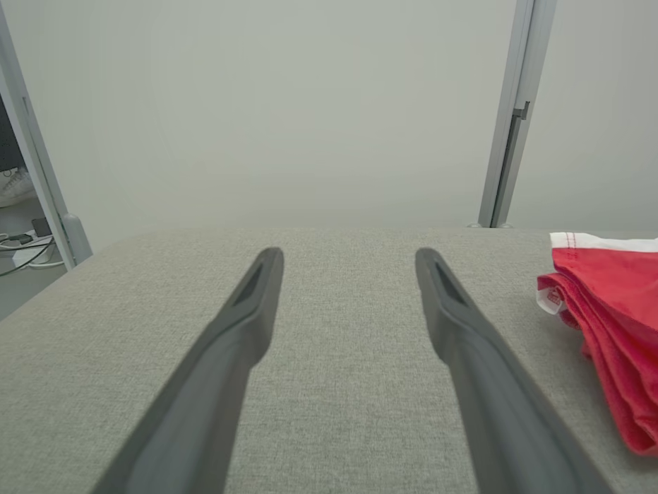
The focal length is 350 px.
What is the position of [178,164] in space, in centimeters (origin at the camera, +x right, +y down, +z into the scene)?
(-34.4, -19.0, 81.5)

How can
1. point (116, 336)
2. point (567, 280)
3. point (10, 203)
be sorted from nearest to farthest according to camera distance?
point (567, 280) < point (116, 336) < point (10, 203)

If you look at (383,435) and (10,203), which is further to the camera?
(10,203)

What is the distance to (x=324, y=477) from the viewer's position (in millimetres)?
196

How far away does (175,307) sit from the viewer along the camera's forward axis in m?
0.339

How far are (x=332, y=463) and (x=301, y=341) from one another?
9.9cm

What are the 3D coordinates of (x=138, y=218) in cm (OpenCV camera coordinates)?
(-47.8, -7.2, 90.8)

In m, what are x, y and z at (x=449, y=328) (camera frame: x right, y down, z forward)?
(0.027, 0.018, 0.076)

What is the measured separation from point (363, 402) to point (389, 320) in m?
0.083

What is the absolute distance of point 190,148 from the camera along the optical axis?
0.790 m

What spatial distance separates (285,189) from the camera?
0.804 meters

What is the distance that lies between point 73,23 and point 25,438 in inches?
31.45

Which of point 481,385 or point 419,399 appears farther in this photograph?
point 419,399

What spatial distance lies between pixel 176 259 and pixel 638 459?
0.455 meters

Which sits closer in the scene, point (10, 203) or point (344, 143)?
point (344, 143)

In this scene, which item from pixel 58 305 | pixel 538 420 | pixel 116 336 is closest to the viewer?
pixel 538 420

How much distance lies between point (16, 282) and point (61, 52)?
86.8 centimetres

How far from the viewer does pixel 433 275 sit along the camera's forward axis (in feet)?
0.294

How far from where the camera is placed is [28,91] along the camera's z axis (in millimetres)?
783

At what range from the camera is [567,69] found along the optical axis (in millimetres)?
601

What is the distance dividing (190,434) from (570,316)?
292 millimetres

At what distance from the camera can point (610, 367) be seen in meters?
0.192

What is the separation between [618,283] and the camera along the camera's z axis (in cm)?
22.8
